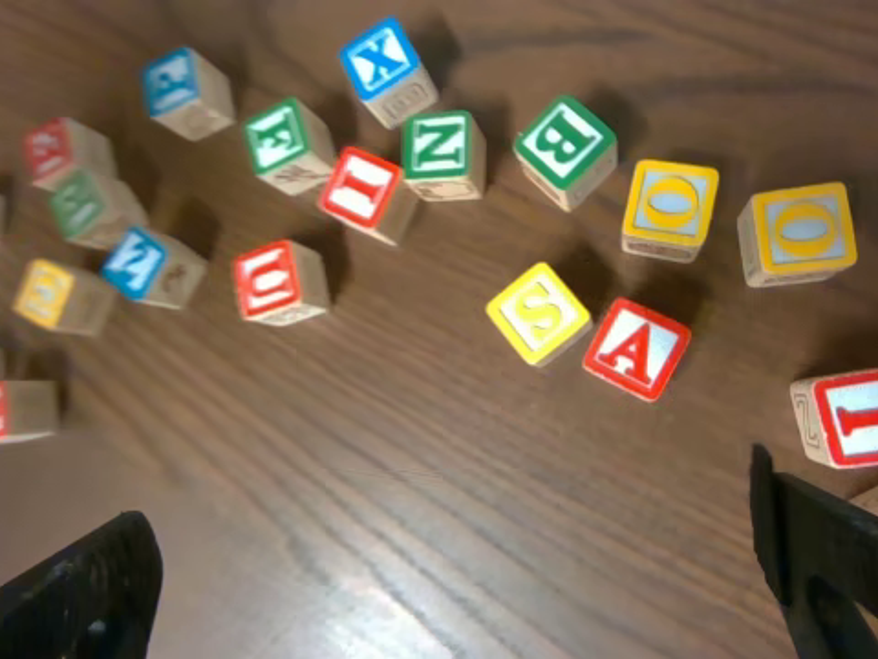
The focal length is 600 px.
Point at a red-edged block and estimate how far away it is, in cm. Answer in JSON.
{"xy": [639, 341], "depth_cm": 21.6}
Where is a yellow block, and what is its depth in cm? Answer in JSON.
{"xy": [538, 313], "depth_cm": 22.8}
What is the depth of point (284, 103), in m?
0.273
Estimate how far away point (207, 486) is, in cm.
29.9
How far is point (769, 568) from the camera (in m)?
0.087
